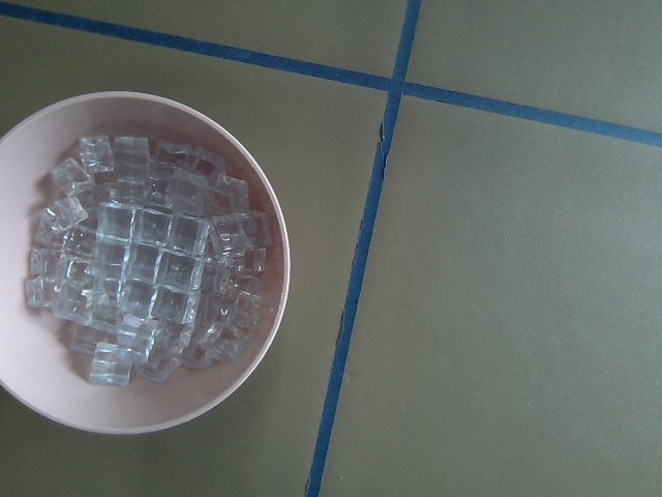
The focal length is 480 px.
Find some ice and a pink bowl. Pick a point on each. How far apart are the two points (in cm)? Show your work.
Ice: at (109, 370), depth ≈ 32.6 cm
Pink bowl: at (42, 375), depth ≈ 30.9 cm
Gap in the image plane ≈ 3.5 cm
Depth gap = 32.6 − 30.9 = 1.7 cm
Straight-line distance = √(gap in the image plane² + depth gap²) = √(3.5² + 1.7²) = 3.9 cm
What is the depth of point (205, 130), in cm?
29.5
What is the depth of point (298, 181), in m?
0.373
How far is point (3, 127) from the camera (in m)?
0.375
